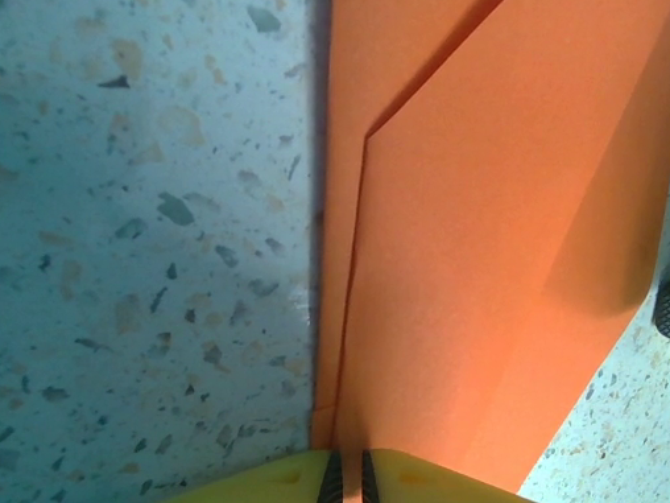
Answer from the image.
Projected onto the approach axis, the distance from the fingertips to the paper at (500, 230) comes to 0.02 meters.
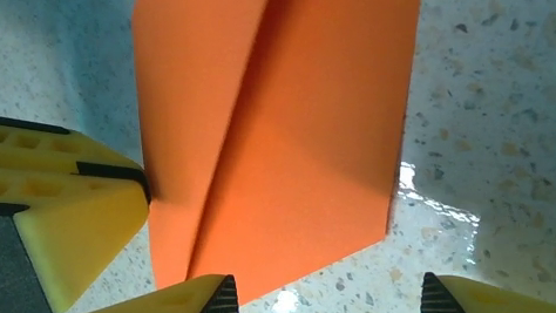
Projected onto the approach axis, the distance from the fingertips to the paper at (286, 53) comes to 0.04 meters.
